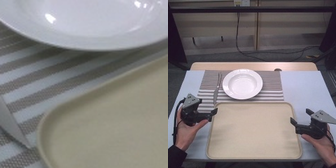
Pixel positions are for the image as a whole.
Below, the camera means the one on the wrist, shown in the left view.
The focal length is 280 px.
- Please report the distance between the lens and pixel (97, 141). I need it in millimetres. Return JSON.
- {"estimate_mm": 200}
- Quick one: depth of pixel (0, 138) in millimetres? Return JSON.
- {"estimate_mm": 196}
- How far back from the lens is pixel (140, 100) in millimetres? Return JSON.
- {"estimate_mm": 230}
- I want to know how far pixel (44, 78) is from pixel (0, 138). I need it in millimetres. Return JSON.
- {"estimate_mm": 69}
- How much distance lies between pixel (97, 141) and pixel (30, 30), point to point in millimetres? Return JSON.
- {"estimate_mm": 109}
